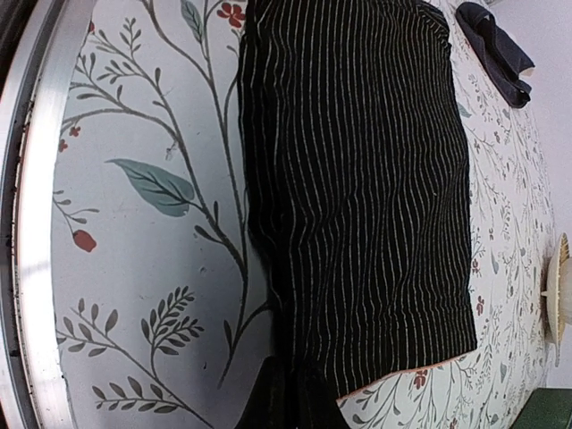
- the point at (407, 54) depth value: 18.0 cm.
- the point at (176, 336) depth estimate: 9.6 cm.
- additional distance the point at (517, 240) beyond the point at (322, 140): 14.9 cm.
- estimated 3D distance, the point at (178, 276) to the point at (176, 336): 2.2 cm.
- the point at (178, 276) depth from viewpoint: 10.0 cm.
